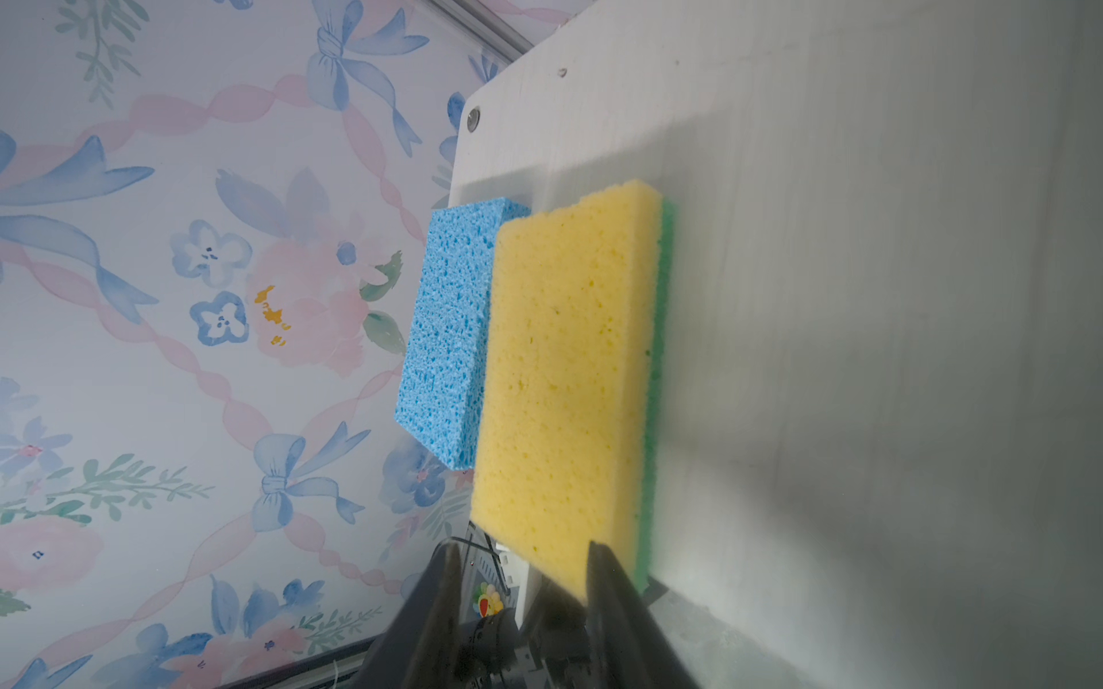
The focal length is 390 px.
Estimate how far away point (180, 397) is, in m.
0.46
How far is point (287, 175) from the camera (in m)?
0.49
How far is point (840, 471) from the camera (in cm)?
8.3
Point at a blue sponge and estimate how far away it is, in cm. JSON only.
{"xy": [438, 410], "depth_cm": 19.9}
